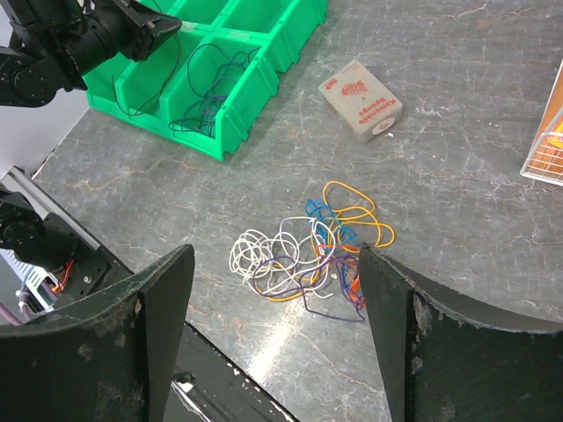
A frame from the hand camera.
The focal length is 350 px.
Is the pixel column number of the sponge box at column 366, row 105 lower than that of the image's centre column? no
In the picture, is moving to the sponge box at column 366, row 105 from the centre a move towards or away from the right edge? towards
